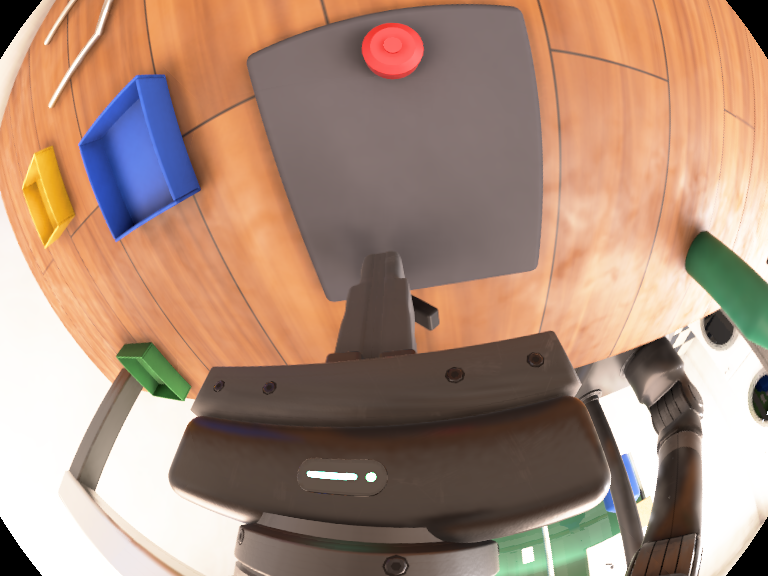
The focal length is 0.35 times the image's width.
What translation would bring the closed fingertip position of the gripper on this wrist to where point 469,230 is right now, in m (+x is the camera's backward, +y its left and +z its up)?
(-0.005, -0.053, 0.024)

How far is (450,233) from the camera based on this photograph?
0.16 m

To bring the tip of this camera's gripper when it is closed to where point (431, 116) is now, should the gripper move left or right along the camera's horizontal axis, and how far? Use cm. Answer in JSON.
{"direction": "right", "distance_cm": 2.5}

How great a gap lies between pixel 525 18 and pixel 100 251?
441mm

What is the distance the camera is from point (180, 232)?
177 millimetres

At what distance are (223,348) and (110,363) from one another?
0.41 meters

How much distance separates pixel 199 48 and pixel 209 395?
204 millimetres

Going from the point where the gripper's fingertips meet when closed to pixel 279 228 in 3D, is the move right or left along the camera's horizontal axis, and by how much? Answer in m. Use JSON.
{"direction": "left", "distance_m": 0.074}

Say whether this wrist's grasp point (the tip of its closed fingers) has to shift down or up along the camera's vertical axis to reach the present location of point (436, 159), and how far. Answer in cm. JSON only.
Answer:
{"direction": "up", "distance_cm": 5.9}

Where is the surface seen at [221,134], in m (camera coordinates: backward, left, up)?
(-0.135, 0.107, 0.101)

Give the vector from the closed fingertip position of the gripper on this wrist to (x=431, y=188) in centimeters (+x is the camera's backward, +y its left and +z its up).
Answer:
(1.0, -2.7, 4.5)

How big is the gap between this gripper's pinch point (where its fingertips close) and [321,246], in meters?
0.04

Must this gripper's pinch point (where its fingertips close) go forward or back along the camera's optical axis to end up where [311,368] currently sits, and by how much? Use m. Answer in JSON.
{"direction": "back", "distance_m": 0.083}

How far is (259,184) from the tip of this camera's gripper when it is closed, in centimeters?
10.1

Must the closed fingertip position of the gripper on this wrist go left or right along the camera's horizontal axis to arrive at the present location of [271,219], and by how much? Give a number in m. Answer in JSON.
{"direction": "left", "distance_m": 0.079}

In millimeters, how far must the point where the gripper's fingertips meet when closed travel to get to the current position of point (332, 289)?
52

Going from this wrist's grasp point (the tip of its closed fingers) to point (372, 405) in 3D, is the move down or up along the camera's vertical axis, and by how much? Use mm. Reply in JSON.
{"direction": "down", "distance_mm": 39}

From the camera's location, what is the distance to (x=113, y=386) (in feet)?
0.95

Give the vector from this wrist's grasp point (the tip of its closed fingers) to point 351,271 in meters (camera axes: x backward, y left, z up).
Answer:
(-0.025, 0.022, -0.001)

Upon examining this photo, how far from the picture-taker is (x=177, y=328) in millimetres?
247
